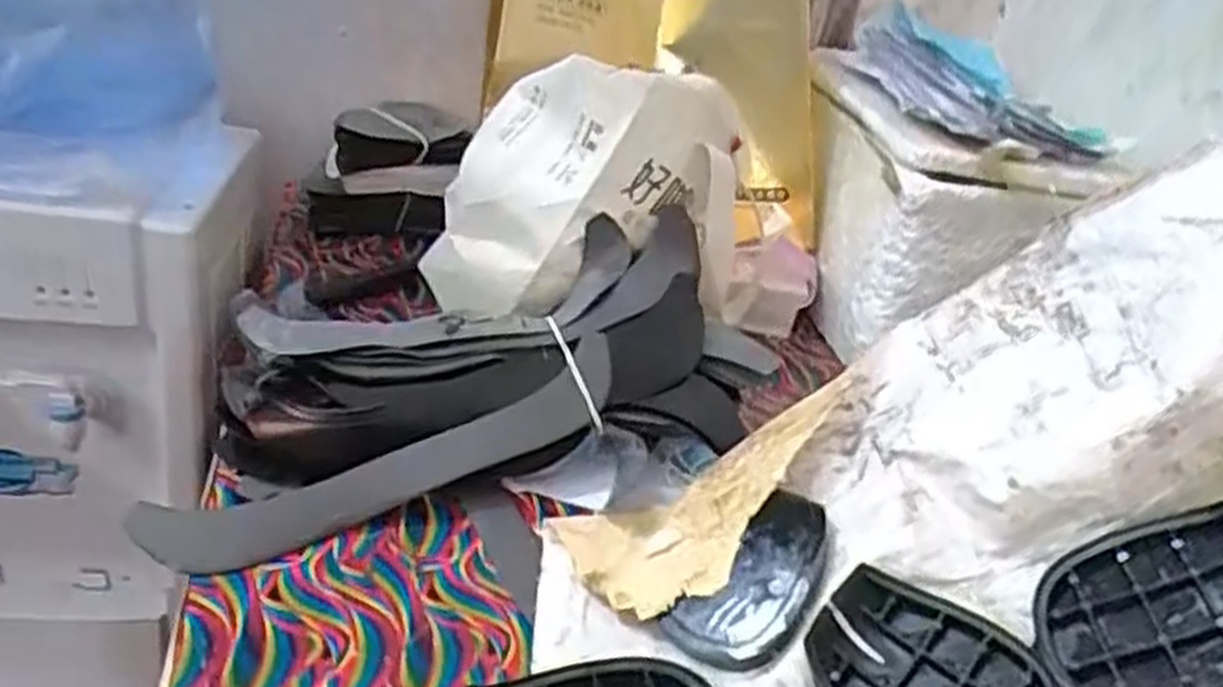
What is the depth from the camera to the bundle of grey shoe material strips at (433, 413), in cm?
59.6
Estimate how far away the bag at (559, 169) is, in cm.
69.2
